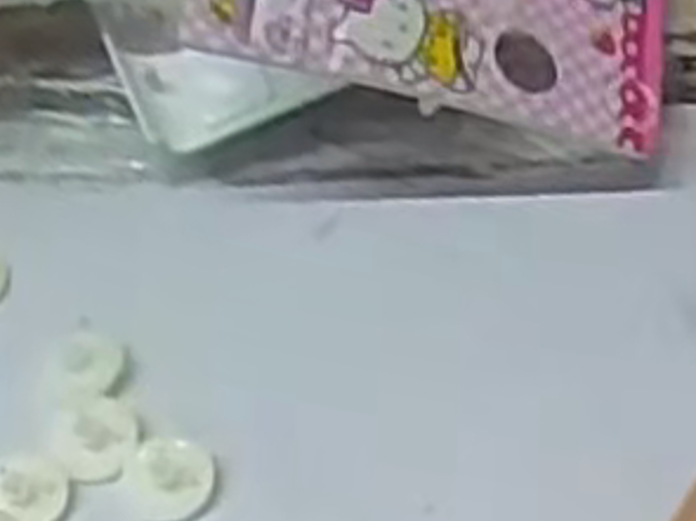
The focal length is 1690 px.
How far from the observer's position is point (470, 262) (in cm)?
48.8

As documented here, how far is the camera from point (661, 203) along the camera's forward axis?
1.627 feet

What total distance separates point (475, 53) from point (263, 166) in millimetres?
79

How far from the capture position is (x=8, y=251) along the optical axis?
487 mm

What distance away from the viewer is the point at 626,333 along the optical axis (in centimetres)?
47.3

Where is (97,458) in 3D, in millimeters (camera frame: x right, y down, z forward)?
(-63, 50, 434)

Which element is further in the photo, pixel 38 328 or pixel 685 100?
pixel 685 100

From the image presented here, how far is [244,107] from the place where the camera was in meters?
0.507

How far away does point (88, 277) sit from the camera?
1.574 feet

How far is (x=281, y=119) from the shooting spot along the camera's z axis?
0.509 meters

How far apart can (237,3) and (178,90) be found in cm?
6.2

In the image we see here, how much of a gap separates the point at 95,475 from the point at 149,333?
0.048 metres

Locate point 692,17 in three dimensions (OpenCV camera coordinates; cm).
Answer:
(11.0, -7.7, 53.1)

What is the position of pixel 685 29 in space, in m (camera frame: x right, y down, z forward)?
(0.107, -0.073, 0.527)

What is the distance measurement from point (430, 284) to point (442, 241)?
0.017 meters

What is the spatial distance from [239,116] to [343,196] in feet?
0.131

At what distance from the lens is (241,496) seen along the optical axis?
43.1 cm

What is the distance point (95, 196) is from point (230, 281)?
5.4cm

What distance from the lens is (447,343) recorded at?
18.56 inches

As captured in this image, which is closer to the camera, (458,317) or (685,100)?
(458,317)
